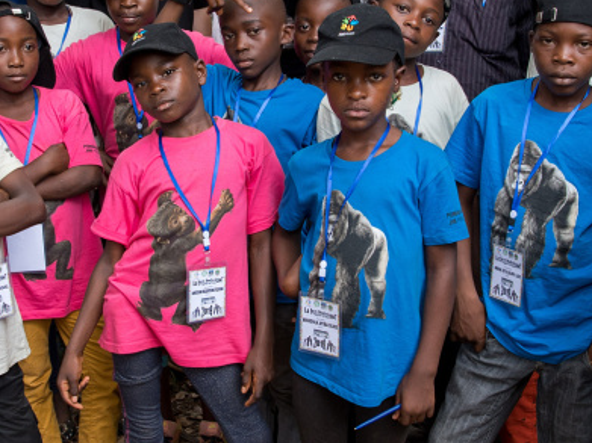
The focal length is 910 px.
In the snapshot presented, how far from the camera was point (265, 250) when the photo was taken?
9.88 ft

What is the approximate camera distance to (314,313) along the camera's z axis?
9.17 ft

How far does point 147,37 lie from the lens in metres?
2.83

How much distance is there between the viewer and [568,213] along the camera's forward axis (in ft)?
9.09

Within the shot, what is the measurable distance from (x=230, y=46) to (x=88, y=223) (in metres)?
0.88

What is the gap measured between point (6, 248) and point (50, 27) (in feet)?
3.52

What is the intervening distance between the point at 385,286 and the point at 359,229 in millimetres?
184

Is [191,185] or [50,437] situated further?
[50,437]

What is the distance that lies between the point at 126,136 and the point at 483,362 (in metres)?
1.60

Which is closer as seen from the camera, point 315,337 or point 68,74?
point 315,337

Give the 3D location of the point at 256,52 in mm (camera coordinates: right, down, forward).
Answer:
(-141, -603, 3218)

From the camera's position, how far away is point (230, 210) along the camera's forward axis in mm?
2955

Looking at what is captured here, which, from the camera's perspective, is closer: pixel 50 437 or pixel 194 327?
pixel 194 327

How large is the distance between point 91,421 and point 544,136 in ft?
6.63

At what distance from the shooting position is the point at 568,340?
2.82 metres

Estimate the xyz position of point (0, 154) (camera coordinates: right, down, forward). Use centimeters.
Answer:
(-98, -22, 299)

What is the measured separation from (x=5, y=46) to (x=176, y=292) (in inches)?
42.6

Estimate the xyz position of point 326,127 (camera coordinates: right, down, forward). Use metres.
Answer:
(0.10, -0.33, 3.21)

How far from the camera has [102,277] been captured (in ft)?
9.87

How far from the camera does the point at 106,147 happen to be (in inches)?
145

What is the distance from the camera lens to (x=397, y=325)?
2.72 m
